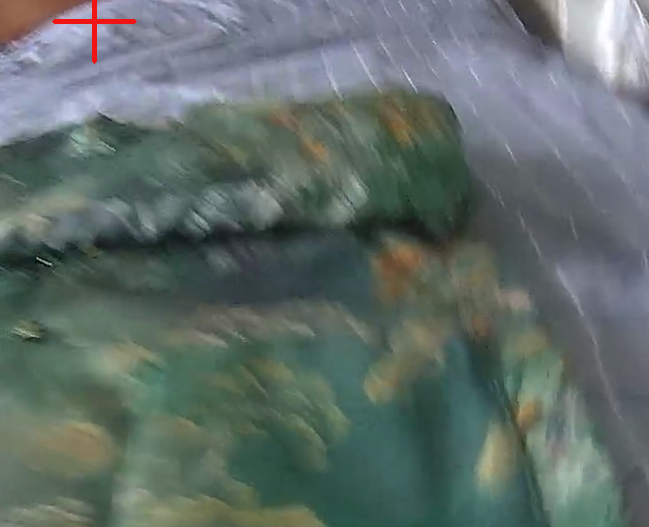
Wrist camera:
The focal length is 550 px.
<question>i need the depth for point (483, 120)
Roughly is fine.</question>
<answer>563 millimetres</answer>
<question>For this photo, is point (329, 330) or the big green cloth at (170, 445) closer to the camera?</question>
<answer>the big green cloth at (170, 445)</answer>
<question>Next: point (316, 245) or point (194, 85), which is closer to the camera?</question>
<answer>point (316, 245)</answer>
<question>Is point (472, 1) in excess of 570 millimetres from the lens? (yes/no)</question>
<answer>yes</answer>
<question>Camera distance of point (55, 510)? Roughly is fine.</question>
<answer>149 millimetres</answer>
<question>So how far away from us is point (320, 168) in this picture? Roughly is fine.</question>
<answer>324 millimetres</answer>
